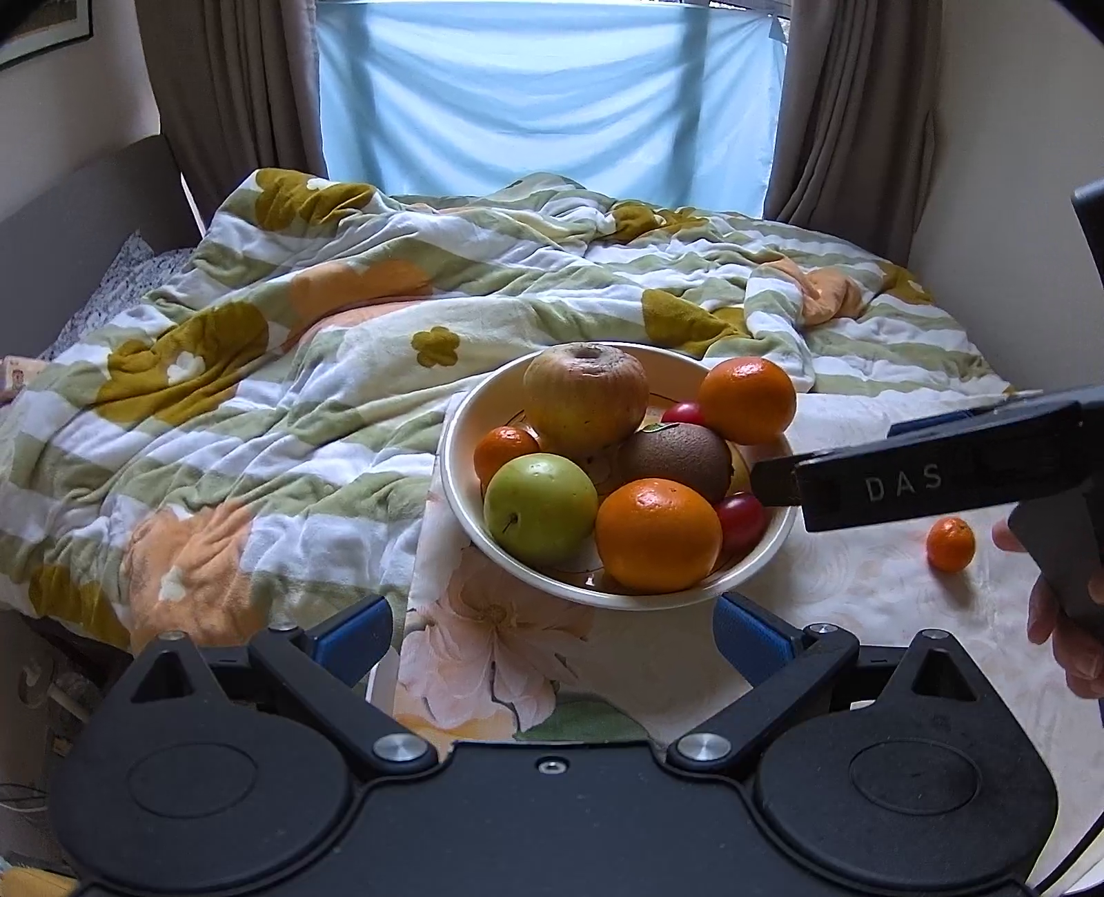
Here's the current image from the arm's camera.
<question>Getting the green apple located at (540, 497) to the red plum means moving it which way on screen, right or left?
(A) right (B) left</question>
<answer>(A) right</answer>
<question>Across the image, toward the cream bowl located at (460, 497), which way does the kiwi need to go? Left or right?
(A) left (B) right</question>
<answer>(A) left</answer>
<question>For grasp planning: is the width of the wrinkled apple located at (587, 397) more than 7 inches?
(A) No (B) Yes</question>
<answer>(A) No</answer>
<question>Estimate the width of the green apple located at (540, 497): is it below 1 inch?
(A) Yes (B) No</question>
<answer>(B) No</answer>
